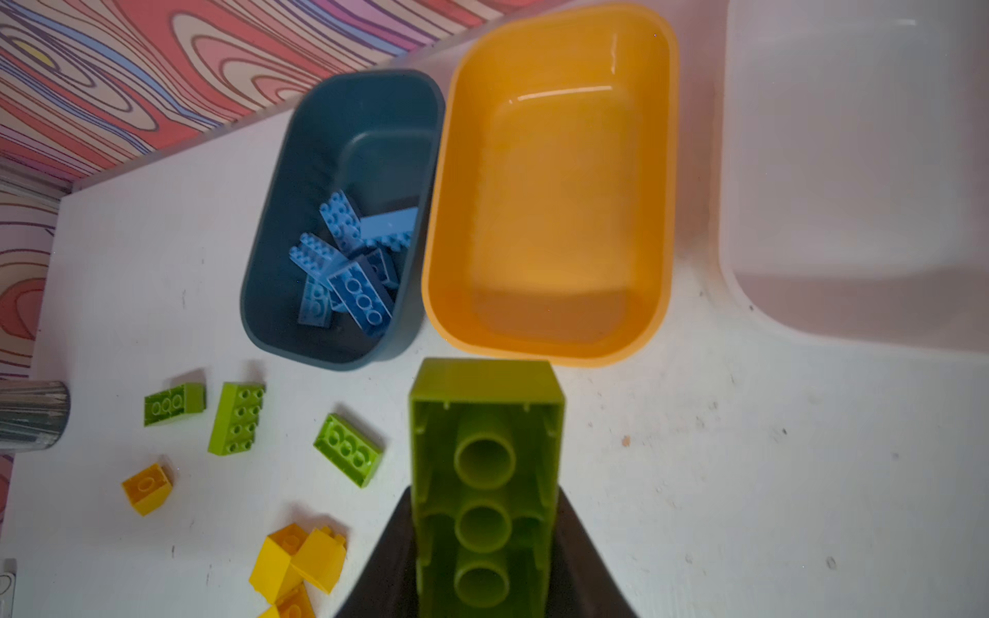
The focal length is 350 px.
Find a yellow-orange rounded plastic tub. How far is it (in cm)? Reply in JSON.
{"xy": [547, 271], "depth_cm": 29.1}
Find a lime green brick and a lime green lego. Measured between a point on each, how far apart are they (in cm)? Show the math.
Lime green brick: at (348, 449), depth ≈ 31.5 cm
Lime green lego: at (242, 397), depth ≈ 34.1 cm
Difference across the image ≈ 11.9 cm
Depth difference = 34.1 - 31.5 = 2.6 cm
Total distance = √(difference across the image² + depth difference²) = √(11.9² + 2.6²) = 12.2 cm
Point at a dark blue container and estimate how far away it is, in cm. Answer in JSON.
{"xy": [362, 138], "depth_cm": 37.5}
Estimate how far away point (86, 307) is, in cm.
49.1
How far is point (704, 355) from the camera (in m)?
0.249
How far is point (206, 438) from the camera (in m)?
0.379
